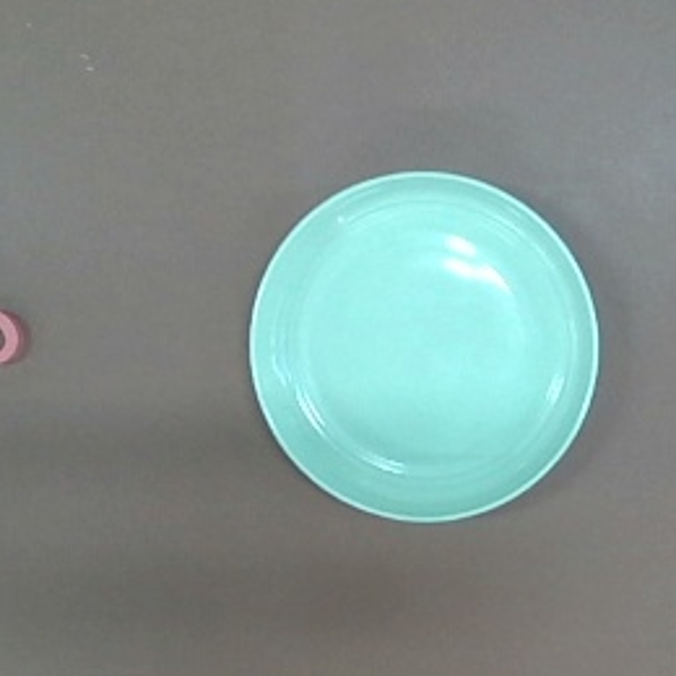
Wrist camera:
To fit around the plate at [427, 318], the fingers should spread twenty centimetres.
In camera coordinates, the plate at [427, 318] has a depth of fifty-nine centimetres.
